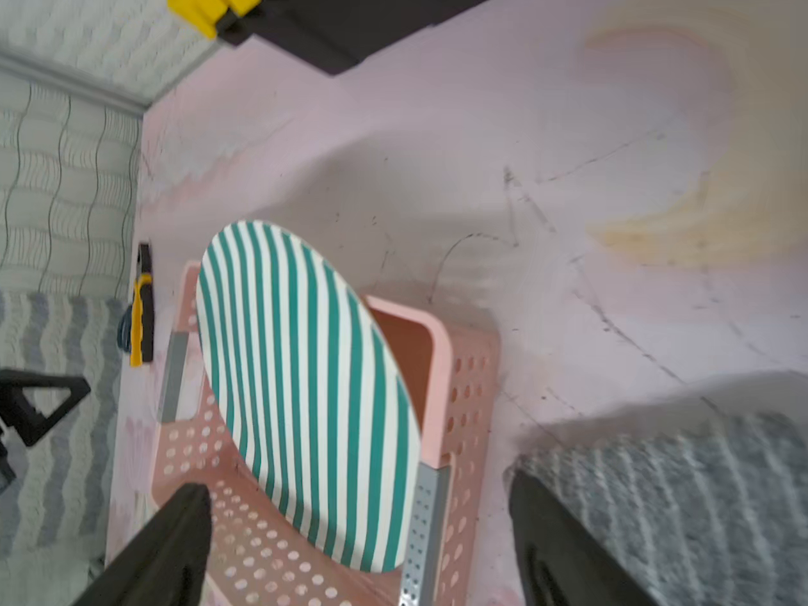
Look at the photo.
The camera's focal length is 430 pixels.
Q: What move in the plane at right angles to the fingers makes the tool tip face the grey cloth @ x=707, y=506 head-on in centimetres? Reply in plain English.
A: Needs 13.7 centimeters to the right and 6.7 centimeters down to point at the grey cloth @ x=707, y=506.
